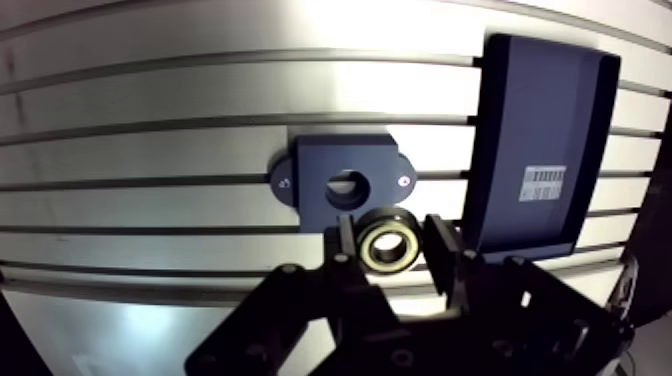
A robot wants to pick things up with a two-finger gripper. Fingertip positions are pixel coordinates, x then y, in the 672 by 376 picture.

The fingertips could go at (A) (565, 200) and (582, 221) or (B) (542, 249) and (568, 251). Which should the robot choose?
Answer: A

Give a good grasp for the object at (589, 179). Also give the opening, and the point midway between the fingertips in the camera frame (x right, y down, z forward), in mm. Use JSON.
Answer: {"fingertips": [[543, 261], [554, 224]], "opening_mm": 47, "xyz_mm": [239, 54, 350]}

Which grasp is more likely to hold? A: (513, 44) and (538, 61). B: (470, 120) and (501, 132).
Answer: B

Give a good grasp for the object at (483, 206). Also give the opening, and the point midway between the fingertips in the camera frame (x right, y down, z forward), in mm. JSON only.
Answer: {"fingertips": [[460, 102], [513, 119]], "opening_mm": 55, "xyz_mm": [136, -66, 287]}

